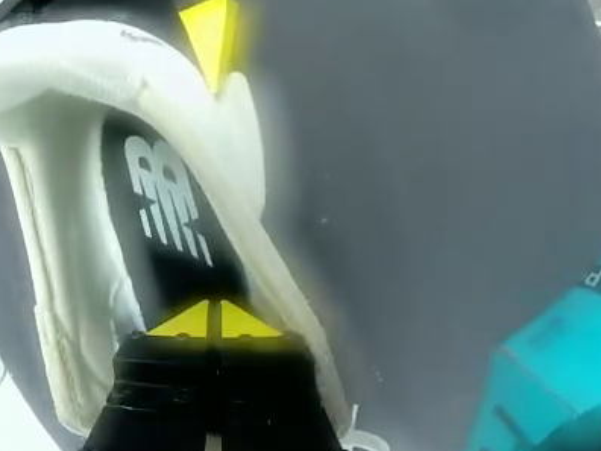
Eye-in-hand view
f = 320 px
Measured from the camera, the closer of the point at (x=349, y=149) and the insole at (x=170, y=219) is the insole at (x=170, y=219).
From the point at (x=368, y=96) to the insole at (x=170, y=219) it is 4.8 inches.
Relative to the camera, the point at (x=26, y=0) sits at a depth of 3.4 inches.
